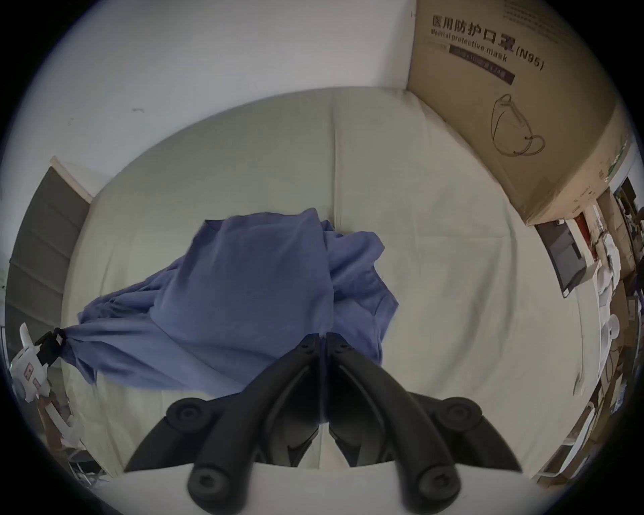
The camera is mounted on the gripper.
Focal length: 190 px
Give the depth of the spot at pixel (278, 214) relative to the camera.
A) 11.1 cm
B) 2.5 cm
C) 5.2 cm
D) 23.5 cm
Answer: D
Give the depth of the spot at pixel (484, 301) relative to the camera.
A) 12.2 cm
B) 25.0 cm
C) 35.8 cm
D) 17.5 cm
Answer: D
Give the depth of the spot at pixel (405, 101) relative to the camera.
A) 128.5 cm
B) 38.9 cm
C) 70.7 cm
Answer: B
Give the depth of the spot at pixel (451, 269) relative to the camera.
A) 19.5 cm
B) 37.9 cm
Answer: A
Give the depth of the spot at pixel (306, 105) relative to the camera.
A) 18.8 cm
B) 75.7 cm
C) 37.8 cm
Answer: C
